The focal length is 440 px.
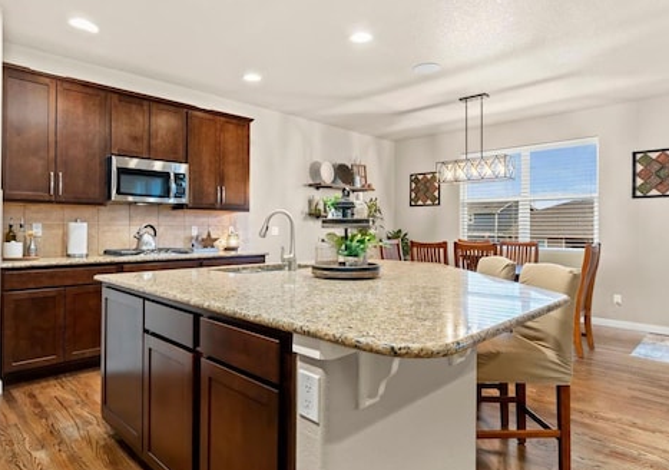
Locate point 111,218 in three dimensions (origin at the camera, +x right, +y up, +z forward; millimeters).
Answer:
(-2085, 151, 3976)

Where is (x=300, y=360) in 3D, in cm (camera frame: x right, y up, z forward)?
(-10, -35, 120)

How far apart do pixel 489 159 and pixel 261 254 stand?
8.32ft

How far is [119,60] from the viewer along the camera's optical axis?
3.71 m

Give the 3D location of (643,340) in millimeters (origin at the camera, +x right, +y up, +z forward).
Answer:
(3092, -1062, 4629)

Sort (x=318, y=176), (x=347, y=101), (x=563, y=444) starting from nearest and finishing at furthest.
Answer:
(x=563, y=444) → (x=347, y=101) → (x=318, y=176)

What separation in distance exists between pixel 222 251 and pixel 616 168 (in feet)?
14.7

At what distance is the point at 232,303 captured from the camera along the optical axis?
4.85 feet

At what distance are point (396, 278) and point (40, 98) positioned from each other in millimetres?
3022

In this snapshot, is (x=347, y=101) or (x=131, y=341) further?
(x=347, y=101)

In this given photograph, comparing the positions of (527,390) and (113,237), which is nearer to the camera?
(527,390)

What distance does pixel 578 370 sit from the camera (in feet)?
11.9

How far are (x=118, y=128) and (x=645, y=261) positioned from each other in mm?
5540

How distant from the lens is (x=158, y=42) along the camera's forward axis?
337 cm

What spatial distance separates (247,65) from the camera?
153 inches

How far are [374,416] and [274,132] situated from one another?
182 inches

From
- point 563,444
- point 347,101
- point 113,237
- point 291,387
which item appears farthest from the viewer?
point 347,101

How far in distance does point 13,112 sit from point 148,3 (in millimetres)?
1335

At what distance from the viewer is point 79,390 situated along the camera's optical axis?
9.67ft

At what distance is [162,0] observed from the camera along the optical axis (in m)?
2.76

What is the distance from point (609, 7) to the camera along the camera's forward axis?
9.70ft

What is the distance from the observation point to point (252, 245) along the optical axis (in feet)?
17.2
